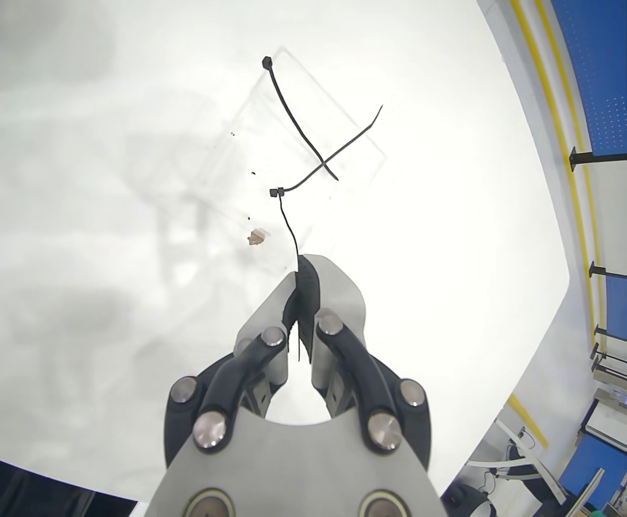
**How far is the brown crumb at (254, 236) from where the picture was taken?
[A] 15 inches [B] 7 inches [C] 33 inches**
B

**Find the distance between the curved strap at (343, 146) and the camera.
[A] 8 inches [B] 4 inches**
A

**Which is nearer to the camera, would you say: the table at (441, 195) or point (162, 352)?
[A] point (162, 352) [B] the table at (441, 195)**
A

